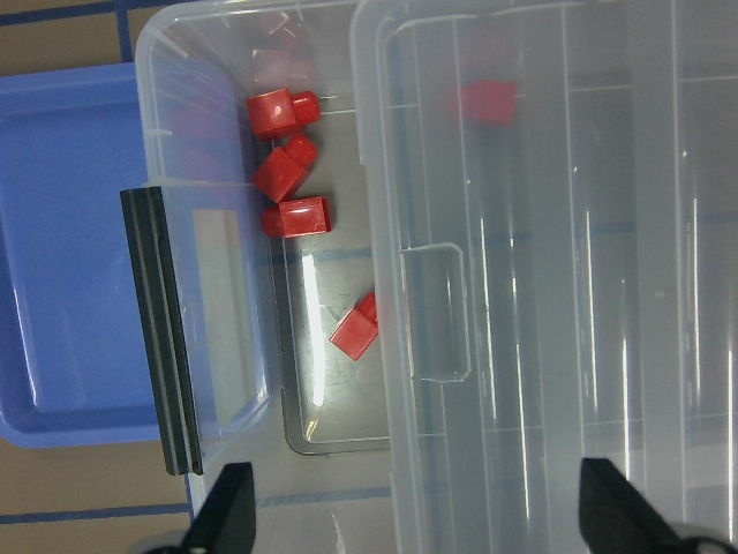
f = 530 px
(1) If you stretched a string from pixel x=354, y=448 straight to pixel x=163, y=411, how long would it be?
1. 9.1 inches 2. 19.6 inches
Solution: 1
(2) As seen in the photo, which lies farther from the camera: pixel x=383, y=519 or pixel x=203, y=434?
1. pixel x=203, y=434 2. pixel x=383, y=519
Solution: 2
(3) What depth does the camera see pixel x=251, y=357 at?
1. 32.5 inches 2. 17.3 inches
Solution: 2
